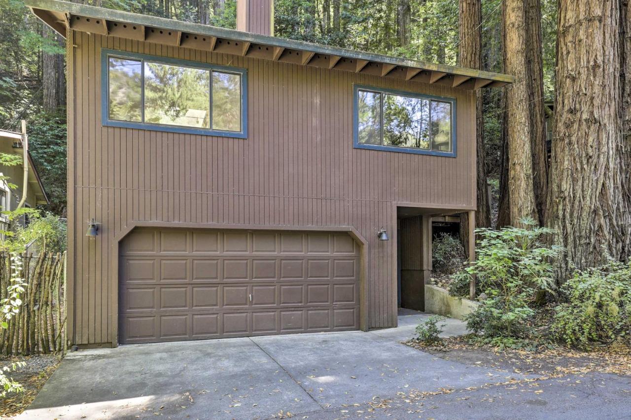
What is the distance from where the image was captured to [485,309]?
23.2ft

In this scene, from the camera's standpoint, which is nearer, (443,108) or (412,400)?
(412,400)

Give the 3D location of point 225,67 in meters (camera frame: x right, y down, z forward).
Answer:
(-1.60, -2.53, 7.48)

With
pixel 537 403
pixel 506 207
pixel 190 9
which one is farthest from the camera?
pixel 190 9

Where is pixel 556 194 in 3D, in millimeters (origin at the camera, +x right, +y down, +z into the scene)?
(4732, -305, 8305)

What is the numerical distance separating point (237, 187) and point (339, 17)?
529 inches

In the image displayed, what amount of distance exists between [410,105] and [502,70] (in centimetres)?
393

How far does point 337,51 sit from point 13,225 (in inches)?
408

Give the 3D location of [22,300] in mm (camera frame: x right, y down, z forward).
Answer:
(-4366, 1348, 6297)

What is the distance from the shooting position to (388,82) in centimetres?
862

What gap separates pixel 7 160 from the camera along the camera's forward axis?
9.67 meters

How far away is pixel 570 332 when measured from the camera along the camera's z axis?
20.9 feet

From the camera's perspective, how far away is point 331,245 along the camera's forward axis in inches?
326

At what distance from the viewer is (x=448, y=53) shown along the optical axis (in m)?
18.7

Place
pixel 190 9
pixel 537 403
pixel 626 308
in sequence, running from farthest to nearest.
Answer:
pixel 190 9 → pixel 626 308 → pixel 537 403

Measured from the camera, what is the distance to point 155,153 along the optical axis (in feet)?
23.0

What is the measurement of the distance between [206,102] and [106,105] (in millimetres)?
1581

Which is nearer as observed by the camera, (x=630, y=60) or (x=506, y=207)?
(x=630, y=60)

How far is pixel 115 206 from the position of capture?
678 centimetres

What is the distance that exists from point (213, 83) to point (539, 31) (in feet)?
30.0

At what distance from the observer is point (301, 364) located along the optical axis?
5766 mm

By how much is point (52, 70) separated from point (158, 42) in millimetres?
15063

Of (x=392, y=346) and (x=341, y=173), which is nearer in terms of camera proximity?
(x=392, y=346)
